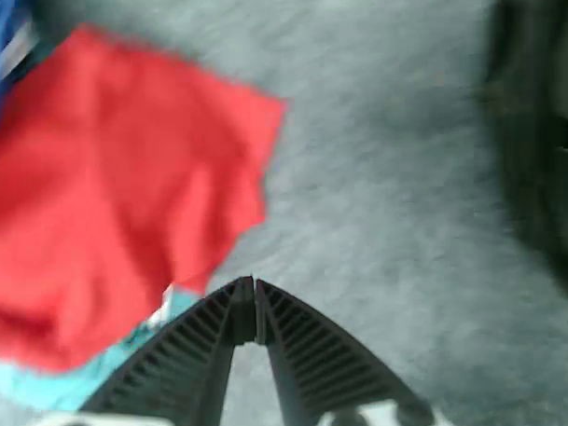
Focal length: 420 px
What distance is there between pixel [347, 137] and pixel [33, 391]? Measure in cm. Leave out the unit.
21.9
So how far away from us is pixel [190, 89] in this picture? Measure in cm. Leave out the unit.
21.7
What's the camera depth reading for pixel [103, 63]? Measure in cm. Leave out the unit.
19.4
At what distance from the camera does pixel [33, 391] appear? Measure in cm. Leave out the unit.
22.5
